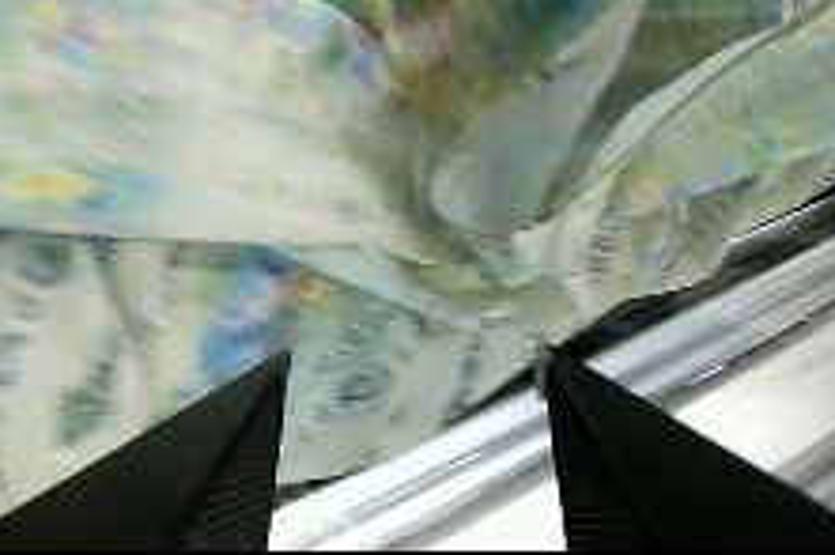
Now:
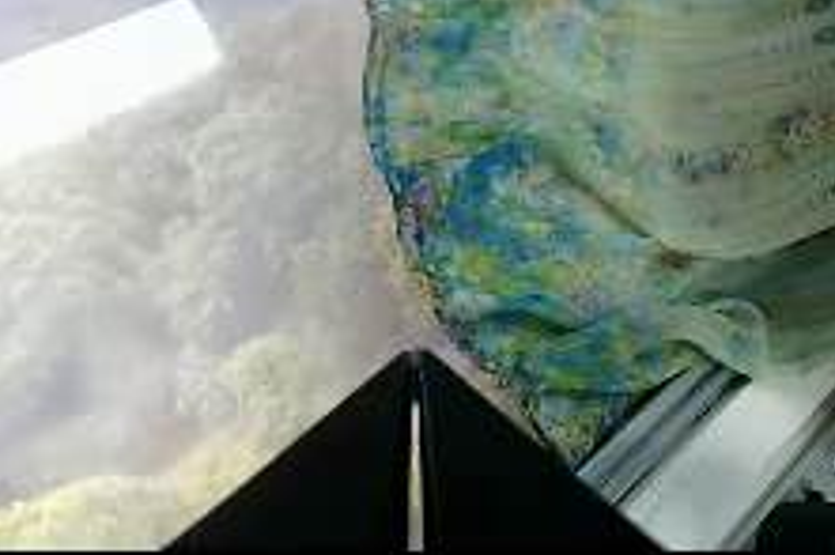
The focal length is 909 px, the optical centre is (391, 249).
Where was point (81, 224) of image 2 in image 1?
out of view
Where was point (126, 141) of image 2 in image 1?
out of view
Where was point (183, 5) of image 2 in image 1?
out of view
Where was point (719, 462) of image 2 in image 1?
out of view
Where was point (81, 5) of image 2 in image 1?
out of view
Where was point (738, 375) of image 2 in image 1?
out of view
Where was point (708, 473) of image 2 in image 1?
out of view
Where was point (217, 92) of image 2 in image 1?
out of view
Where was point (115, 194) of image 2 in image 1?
out of view
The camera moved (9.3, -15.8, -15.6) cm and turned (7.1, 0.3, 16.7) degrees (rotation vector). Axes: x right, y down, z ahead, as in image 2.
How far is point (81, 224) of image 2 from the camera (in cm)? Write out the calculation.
Match in image 1: out of view, so can't triangulate
Depth by eye ≈ 54.5 cm
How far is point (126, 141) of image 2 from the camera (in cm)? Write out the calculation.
Match in image 1: out of view, so can't triangulate
Depth by eye ≈ 57.1 cm
